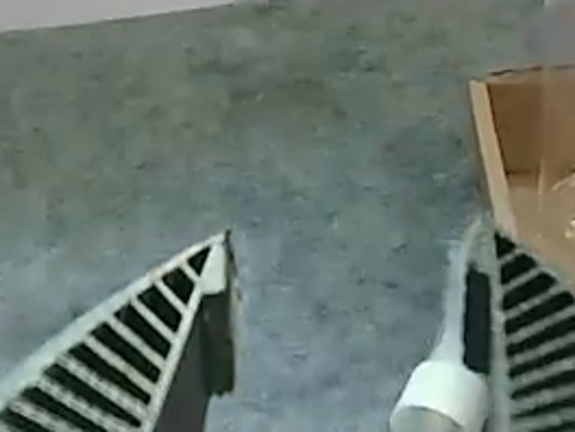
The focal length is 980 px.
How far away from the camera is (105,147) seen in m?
0.390

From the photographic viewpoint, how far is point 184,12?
46.2 centimetres

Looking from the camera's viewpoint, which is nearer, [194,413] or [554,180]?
[194,413]

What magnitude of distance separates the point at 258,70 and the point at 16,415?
1.087 feet

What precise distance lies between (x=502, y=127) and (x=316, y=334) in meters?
0.095

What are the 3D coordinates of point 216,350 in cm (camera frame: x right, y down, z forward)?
(-0.9, 1.6, 12.3)

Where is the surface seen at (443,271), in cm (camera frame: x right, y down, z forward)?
(4.9, 1.7, 31.7)

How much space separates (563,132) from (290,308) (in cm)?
10.8

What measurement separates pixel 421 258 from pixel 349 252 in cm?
2.4

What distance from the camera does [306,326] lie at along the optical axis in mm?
307

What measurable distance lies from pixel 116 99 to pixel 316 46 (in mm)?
90

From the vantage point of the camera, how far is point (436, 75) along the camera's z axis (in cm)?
39.8

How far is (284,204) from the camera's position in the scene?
351 mm

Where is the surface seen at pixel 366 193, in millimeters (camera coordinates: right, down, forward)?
(28, -8, 350)

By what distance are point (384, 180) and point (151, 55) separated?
0.461ft

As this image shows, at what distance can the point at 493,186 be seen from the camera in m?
0.283

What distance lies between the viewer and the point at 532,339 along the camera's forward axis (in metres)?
0.110

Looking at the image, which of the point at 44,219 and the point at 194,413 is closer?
the point at 194,413

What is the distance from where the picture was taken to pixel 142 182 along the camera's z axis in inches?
14.57

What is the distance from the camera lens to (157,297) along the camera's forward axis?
119mm
